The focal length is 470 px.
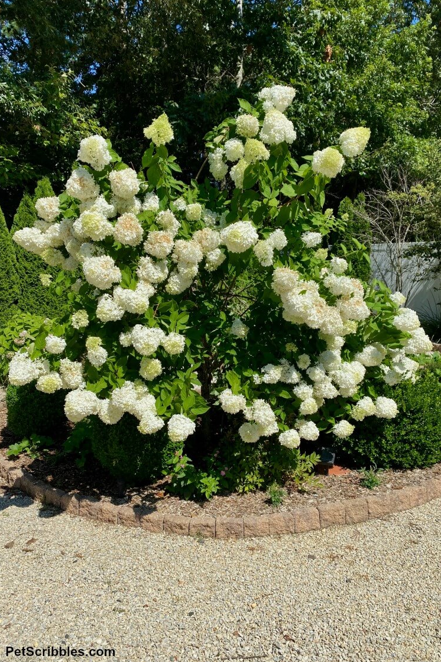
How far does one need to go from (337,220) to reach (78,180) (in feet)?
5.99

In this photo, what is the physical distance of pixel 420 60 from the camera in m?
12.5

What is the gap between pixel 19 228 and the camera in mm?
7311

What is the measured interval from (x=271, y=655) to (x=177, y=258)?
212cm

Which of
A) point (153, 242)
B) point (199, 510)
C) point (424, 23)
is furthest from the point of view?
point (424, 23)

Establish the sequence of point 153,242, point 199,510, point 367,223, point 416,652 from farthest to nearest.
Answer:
point 367,223 > point 199,510 > point 153,242 > point 416,652

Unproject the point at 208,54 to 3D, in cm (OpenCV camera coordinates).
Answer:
(-25, -603, 1030)

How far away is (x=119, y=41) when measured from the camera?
10.1 metres

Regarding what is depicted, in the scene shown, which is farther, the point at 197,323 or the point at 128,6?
the point at 128,6

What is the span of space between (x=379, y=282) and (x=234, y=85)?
7817mm

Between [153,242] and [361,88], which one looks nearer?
[153,242]

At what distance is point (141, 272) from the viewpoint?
9.24 ft

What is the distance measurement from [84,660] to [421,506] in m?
2.48

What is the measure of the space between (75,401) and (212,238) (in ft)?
4.23

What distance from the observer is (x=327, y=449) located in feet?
12.6

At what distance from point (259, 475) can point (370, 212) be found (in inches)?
308

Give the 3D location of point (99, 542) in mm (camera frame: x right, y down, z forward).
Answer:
(-779, 1357, 3016)

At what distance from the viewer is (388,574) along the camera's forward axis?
2688 millimetres

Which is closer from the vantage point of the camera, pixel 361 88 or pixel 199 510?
pixel 199 510

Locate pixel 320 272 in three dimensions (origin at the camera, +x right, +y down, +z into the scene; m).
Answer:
(0.68, -0.40, 3.20)

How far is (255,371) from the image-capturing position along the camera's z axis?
3.11 metres

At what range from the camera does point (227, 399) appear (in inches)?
115

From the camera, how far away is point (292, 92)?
9.91 feet
